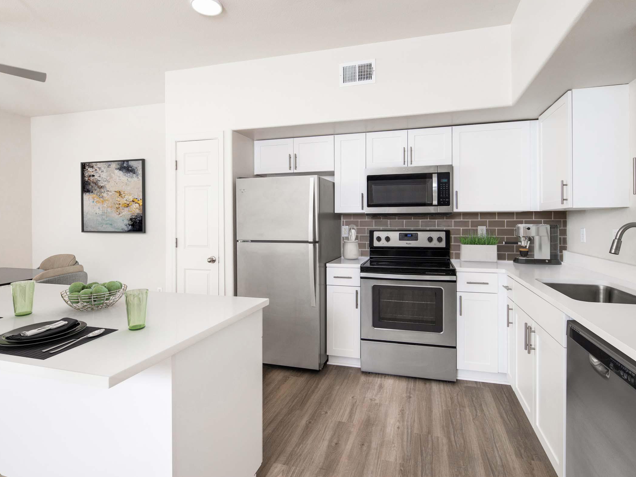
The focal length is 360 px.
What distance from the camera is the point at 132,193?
179 inches

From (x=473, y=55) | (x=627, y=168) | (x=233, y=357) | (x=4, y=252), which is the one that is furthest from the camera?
(x=4, y=252)

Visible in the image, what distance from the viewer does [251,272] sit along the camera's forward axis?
3.19 metres

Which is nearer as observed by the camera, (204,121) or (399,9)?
(399,9)

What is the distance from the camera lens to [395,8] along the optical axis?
94.7 inches

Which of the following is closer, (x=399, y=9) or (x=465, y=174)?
(x=399, y=9)

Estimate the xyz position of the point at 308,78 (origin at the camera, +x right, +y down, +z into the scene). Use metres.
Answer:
(-0.08, -1.35, 3.06)

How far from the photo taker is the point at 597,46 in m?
1.71

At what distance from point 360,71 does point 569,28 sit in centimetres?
162

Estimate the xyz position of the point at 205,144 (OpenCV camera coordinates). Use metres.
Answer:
(-1.03, -0.86, 3.33)

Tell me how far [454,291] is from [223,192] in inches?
84.6

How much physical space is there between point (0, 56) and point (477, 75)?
3946mm

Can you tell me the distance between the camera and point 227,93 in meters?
3.28

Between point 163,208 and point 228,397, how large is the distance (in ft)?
11.4

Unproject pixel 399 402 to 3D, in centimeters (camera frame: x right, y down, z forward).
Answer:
(58, 116, 254)

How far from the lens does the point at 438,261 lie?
127 inches

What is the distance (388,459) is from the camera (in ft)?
6.33

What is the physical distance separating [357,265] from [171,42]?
233 centimetres

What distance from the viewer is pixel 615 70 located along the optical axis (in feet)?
6.40

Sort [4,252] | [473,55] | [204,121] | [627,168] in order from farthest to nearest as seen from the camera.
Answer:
[4,252] → [204,121] → [473,55] → [627,168]

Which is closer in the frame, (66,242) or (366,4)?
(366,4)

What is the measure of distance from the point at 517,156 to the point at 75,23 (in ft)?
11.5

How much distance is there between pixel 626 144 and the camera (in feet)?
6.96
